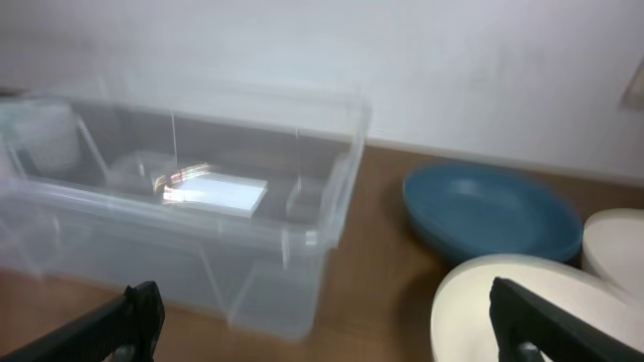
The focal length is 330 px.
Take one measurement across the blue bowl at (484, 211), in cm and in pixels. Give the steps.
Real size ≈ 20.1 cm
Edge pixels: (410, 213), (576, 213)
Size in pixels = 576 - 410 = 166 px
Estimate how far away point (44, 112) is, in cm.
38.5
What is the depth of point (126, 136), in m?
0.506
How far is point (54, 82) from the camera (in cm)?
76.4
